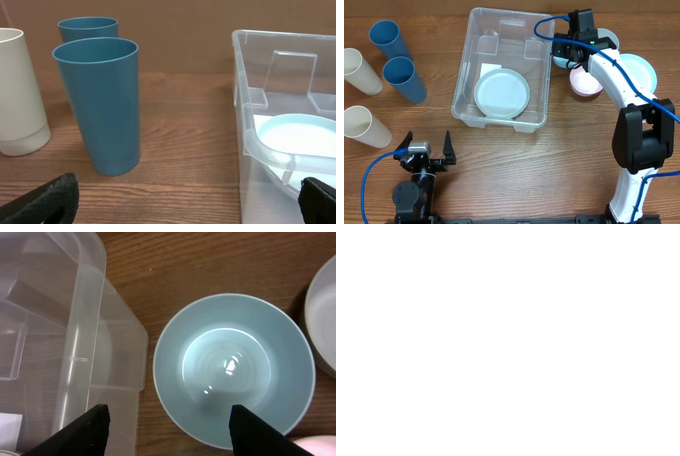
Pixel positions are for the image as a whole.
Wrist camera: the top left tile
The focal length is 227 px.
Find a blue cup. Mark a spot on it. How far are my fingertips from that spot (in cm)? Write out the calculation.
Where the fingertips would meet: pixel (189, 185), depth ≈ 9.5 cm
Blue cup: pixel (100, 104), depth ≈ 23.7 cm
Forward = object depth - fingertip depth = 23.7 - 9.5 = 14.2 cm
Right of the fingertips ≈ -9.5 cm
Down from the fingertips ≈ -3.4 cm
Distance = sqrt(forward^2 + right^2 + down^2) = sqrt(14.2^2 + (-9.5)^2 + (-3.4)^2) = 17.4 cm
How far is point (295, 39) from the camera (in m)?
0.427
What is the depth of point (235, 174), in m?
0.313
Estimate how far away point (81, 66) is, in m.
0.210
